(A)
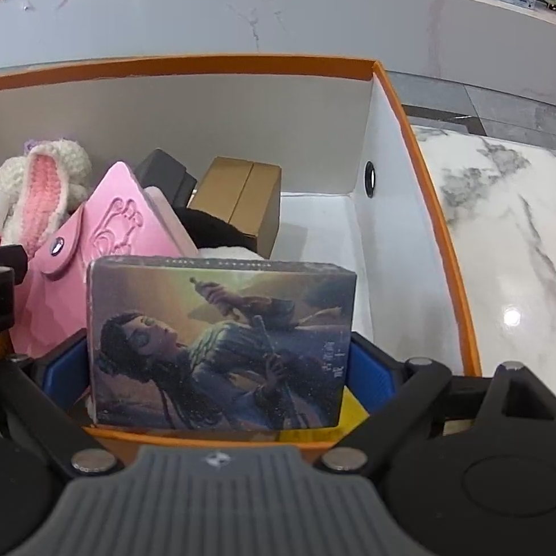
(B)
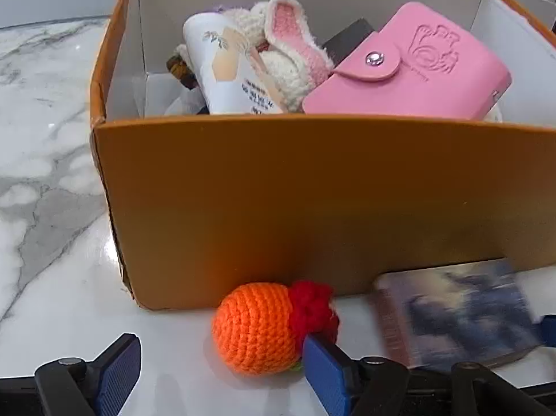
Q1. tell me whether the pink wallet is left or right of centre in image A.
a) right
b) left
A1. b

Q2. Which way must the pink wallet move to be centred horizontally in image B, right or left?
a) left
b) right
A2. a

